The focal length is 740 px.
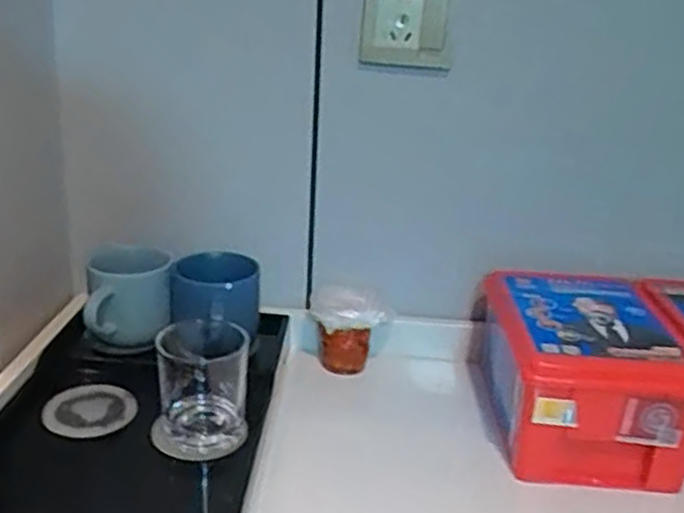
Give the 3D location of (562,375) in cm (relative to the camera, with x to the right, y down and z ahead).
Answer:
(16.5, 8.9, 57.2)

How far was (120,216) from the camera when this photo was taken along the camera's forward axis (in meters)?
0.97

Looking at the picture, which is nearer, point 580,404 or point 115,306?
point 580,404

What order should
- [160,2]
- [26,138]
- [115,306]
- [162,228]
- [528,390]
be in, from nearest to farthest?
1. [528,390]
2. [115,306]
3. [26,138]
4. [160,2]
5. [162,228]

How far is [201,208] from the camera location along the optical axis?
92.9 cm

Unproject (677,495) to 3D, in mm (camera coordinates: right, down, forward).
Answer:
(263, 188, 608)

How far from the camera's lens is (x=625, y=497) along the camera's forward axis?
59.7cm

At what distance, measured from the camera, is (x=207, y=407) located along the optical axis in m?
0.59

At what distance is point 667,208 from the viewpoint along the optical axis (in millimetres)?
777

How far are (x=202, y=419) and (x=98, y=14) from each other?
563 millimetres

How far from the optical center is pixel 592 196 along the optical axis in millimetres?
780

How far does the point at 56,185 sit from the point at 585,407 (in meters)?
0.55

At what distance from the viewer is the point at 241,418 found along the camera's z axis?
59.8 centimetres

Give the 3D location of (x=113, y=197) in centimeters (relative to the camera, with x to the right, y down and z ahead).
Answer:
(-30.5, -7.8, 96.8)

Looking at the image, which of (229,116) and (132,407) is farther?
(229,116)

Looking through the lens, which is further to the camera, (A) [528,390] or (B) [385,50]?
(B) [385,50]

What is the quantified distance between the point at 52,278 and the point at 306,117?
31.4 centimetres

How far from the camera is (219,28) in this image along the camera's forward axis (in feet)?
2.75

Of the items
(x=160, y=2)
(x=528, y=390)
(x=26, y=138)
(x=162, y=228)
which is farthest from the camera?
(x=162, y=228)

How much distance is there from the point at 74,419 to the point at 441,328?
1.259ft

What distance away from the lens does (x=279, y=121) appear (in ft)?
2.68

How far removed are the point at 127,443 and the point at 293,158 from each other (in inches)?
13.58

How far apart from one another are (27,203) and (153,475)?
1.033ft
